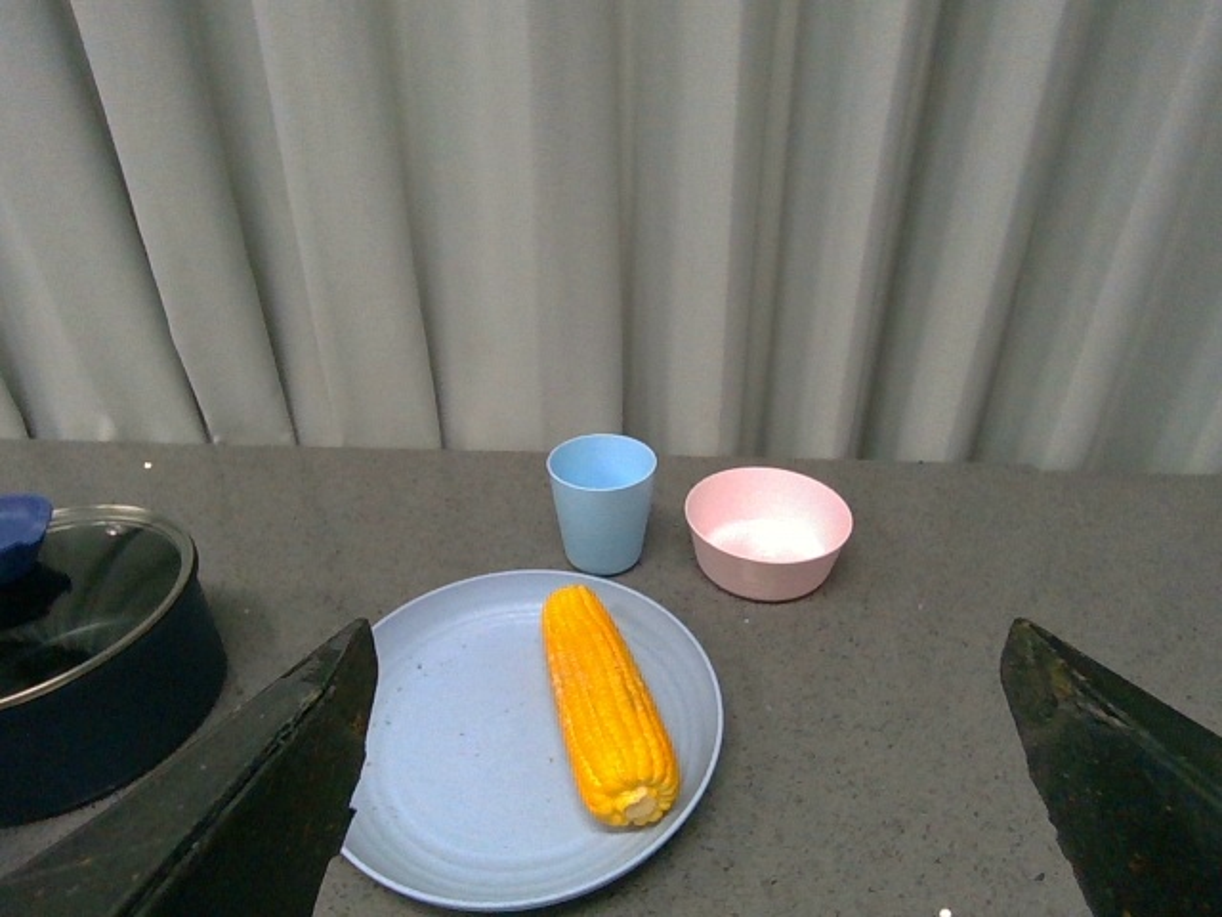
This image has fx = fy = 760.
Would the pot at (111, 654) be cut away before the middle if you cropped the photo bit by bit from its left side?
Yes.
With only the camera's flash lighting them and equally reflective surfaces, which should I tell someone will look dimmer, the cup or the corn?
The cup.
Under the convention that brightness falls off with distance from the lens in a depth image, which object shows up more dimly, the corn or the cup?
The cup.
